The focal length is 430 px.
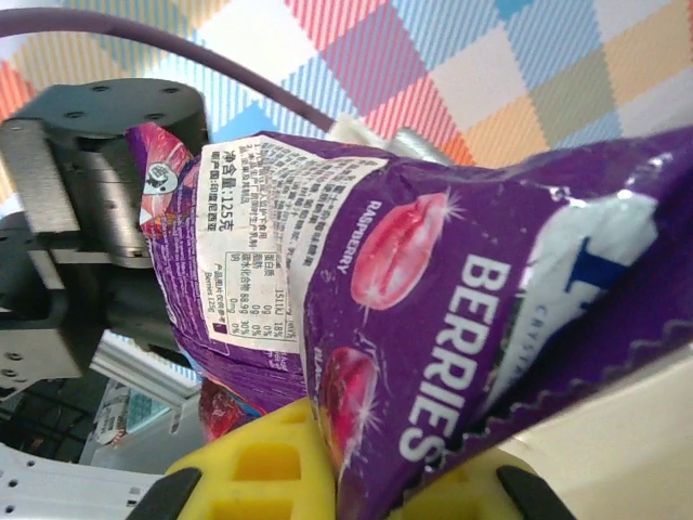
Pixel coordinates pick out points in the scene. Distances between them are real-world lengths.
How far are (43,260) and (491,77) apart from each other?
47.0 cm

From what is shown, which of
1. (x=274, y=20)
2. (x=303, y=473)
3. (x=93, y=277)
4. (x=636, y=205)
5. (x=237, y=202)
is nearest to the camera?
(x=636, y=205)

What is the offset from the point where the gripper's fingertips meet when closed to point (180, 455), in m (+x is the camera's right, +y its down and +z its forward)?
(-0.263, 0.280, 0.594)

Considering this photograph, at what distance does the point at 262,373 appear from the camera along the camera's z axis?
0.095 m

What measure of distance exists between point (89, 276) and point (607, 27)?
549mm

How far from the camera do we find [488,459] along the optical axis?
0.065 metres

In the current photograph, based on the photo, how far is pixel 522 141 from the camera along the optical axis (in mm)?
535

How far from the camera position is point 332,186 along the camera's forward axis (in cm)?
7.1

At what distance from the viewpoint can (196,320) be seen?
0.327 ft

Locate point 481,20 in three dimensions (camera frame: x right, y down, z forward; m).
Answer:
(0.145, -0.251, 0.438)

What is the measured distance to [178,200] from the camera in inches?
4.10

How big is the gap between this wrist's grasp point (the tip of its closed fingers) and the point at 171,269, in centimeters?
5.6

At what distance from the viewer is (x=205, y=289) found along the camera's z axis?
0.097m

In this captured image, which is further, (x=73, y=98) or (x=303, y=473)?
(x=73, y=98)

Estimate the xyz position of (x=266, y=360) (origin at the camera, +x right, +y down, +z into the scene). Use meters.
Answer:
(-0.016, 0.022, 0.093)

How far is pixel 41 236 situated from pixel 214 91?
1.082 feet

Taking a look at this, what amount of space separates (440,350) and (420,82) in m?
0.481

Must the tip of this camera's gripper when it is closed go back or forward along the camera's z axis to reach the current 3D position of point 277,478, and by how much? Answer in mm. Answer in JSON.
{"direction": "back", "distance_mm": 22}

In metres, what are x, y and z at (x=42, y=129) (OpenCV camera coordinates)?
(-0.103, -0.045, 0.145)

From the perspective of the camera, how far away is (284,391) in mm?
94

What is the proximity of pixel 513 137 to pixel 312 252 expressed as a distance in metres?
0.536

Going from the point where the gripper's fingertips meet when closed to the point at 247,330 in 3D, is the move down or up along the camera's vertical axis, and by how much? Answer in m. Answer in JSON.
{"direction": "up", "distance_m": 0.020}

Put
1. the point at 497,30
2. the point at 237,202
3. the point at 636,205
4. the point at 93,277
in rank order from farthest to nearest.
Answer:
1. the point at 497,30
2. the point at 93,277
3. the point at 237,202
4. the point at 636,205

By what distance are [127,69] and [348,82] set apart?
231 mm

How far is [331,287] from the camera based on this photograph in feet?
0.204

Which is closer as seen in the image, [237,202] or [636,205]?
[636,205]

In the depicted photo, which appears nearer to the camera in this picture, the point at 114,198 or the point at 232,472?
the point at 232,472
